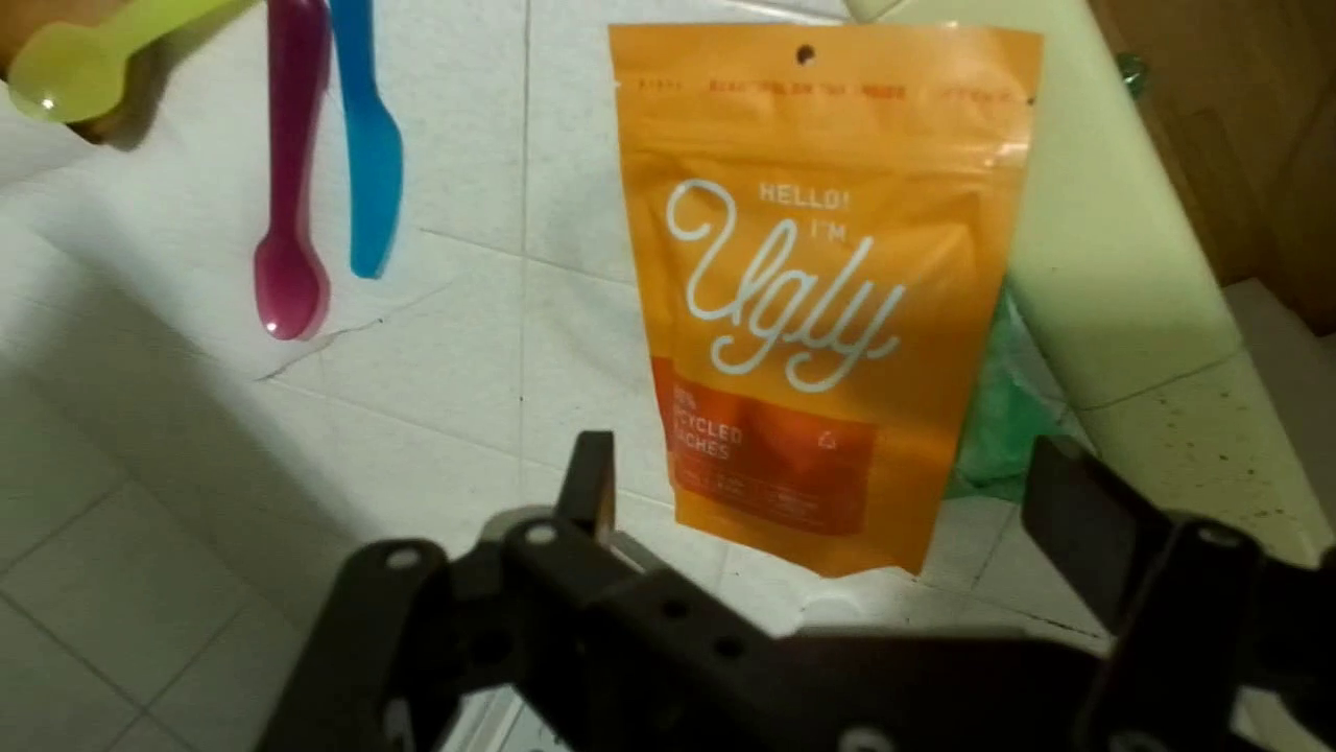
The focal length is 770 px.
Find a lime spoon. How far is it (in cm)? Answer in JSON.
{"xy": [78, 68], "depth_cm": 29.7}
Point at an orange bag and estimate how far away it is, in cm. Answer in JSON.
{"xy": [814, 282], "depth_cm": 25.2}
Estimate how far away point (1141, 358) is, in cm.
26.1
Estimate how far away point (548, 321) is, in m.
0.33
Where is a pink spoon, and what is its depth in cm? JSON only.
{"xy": [293, 178], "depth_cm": 32.3}
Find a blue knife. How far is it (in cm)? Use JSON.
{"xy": [373, 178], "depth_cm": 31.5}
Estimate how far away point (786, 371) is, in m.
0.26
